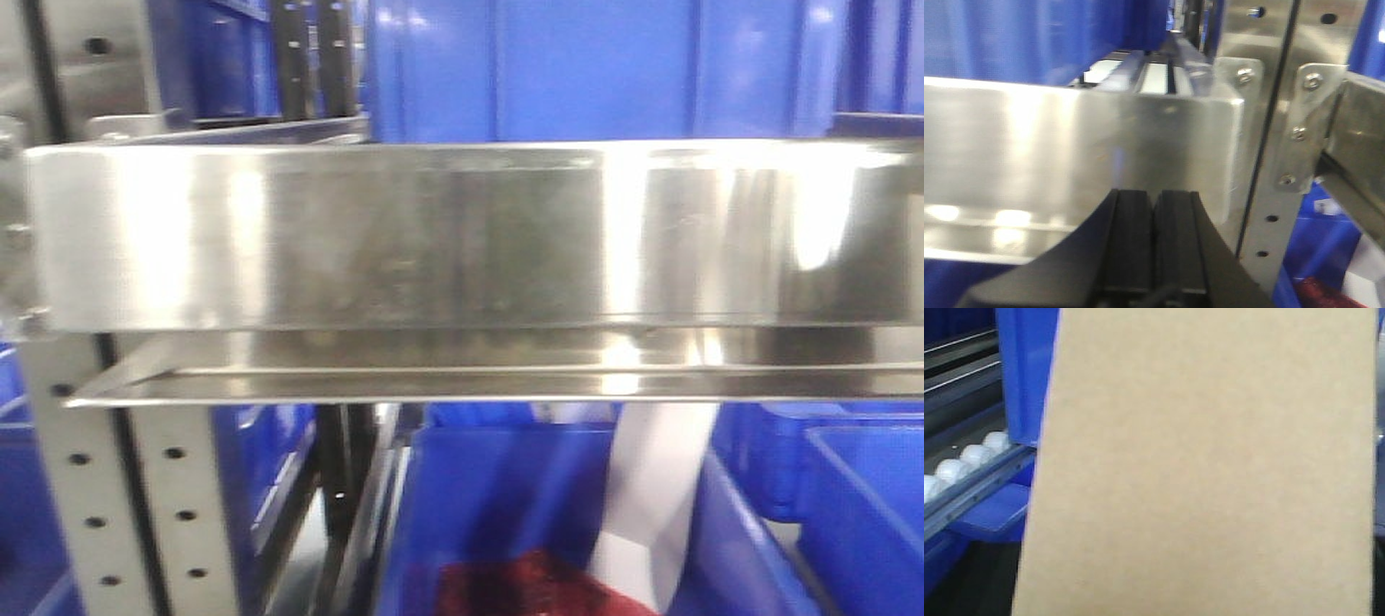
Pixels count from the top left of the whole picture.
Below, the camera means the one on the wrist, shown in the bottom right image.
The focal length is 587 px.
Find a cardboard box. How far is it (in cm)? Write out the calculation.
Position in the image: (1199, 437)
Edges: (1042, 433), (1374, 439)
Size in the image = √((1374 - 1042)² + (439 - 433)²) = 332 px
Actual size ≈ 5.0 cm
Distance = focal length × actual size / size in the image = 587 × 5.0 / 332 = 8.8 cm
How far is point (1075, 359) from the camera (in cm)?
9.2
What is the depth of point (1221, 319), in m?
0.089
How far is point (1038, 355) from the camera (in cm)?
58.3
